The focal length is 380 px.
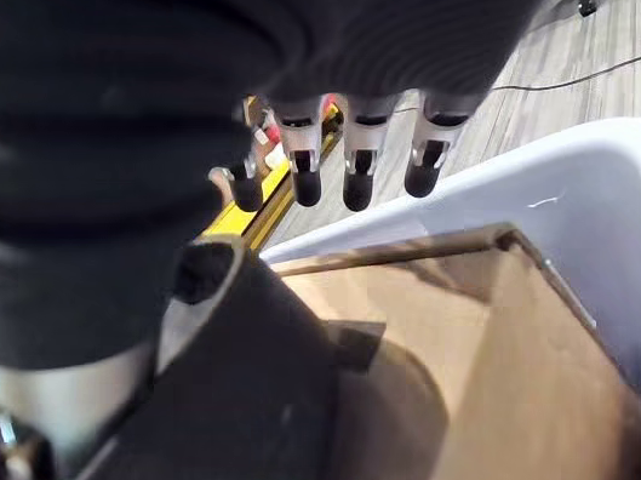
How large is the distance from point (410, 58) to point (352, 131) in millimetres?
44

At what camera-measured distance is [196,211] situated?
0.067 metres

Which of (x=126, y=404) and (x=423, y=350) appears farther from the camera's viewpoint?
(x=423, y=350)

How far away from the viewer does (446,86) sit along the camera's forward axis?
9.2 centimetres

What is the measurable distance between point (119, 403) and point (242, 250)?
4.8 centimetres

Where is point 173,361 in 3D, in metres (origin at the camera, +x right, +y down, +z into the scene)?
(-0.034, 0.028, 0.086)

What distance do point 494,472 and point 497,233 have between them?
0.239 feet

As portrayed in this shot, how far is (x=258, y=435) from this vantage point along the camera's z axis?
0.317 ft

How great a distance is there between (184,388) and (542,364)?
11.0 cm

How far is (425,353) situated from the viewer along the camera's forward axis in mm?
118

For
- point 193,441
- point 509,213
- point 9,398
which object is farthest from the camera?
point 509,213

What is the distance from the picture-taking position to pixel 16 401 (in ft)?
0.208

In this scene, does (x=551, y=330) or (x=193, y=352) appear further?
(x=551, y=330)

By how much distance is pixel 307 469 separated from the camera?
0.339 feet

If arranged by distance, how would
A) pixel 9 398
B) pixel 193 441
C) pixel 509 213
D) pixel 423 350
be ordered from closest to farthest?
pixel 9 398, pixel 193 441, pixel 423 350, pixel 509 213

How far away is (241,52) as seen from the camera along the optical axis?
0.061m

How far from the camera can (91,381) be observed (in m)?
0.067

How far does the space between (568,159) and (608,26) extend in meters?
1.276

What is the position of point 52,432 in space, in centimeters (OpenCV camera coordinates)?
(-4.9, 3.5, 6.8)

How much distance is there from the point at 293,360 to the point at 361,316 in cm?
4.0

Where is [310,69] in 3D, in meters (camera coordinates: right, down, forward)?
(-0.002, -0.035, 0.080)

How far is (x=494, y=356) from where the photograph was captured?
113 mm
